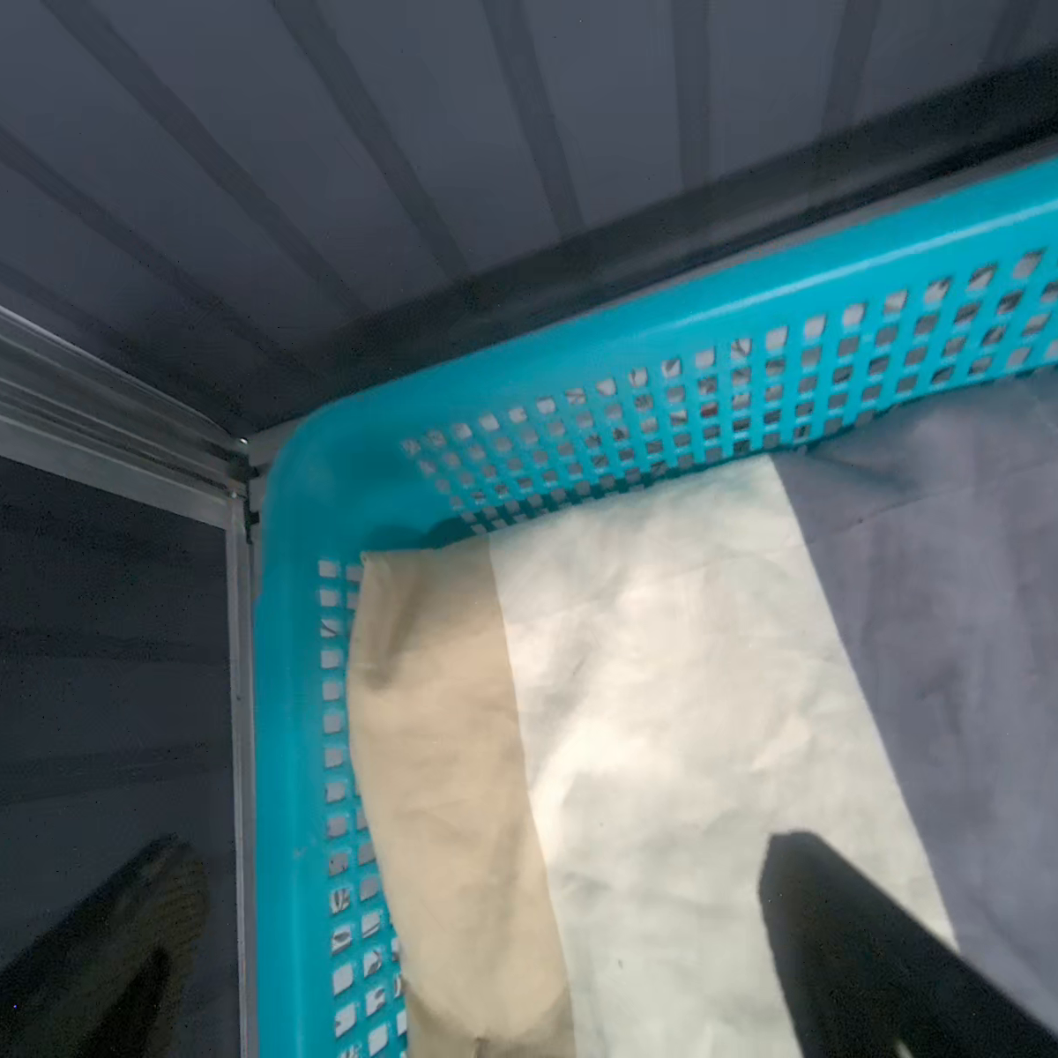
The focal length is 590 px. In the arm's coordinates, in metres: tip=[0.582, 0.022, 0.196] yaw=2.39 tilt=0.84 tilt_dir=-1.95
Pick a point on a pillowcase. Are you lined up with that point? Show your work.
Pillowcase: at (620, 696)
Going straight down, the gripper lands at: (605, 787)
Offset right in the picture ≈ 0.007 m
Offset up in the picture ≈ 0.028 m
Picture right, in the arm's axes = (cos(yaw), sin(yaw)) = (cos(2.39), sin(2.39)) = (-0.731, 0.683)
Picture up, in the arm's axes = (-sin(yaw), cos(yaw)) = (-0.683, -0.731)
Move = offset right * picture right + offset up * picture up = 0.007 * (-0.731, 0.683) + 0.028 * (-0.683, -0.731) = (-0.024, -0.016) m
New position = tip + move = (0.582, 0.022) + (-0.024, -0.016) = (0.558, 0.006) m
Length of the move = sqrt((-0.024)^2 + (-0.016)^2) = 0.029 m
Lined up (within 0.02 m)? 0.029 >= 0.02, so no
